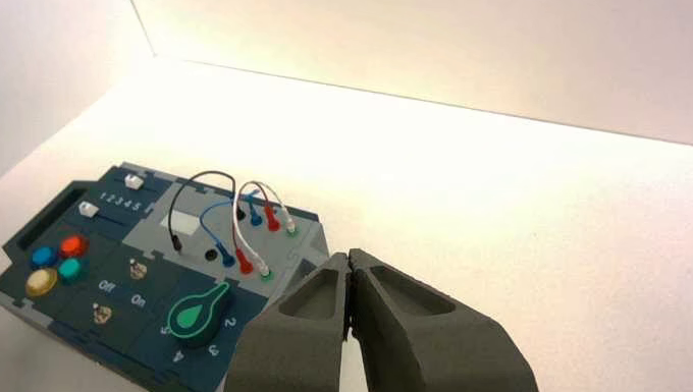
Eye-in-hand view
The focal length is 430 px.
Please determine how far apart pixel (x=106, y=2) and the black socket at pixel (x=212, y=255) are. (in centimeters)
As the crow flies, pixel (x=106, y=2) to the black socket at pixel (x=212, y=255) is 65.9 cm.
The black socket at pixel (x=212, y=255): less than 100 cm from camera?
yep
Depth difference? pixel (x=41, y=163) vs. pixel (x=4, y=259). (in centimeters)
Taking pixel (x=4, y=259) as the reference, pixel (x=41, y=163) is farther away by 13.4 cm.
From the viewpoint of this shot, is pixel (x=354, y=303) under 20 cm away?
yep
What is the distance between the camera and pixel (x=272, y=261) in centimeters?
Pixel (x=272, y=261) has a depth from the camera of 43.1 cm.
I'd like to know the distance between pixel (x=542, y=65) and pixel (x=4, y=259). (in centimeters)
The actual distance between pixel (x=542, y=65) and pixel (x=4, y=259) is close to 76.4 cm.
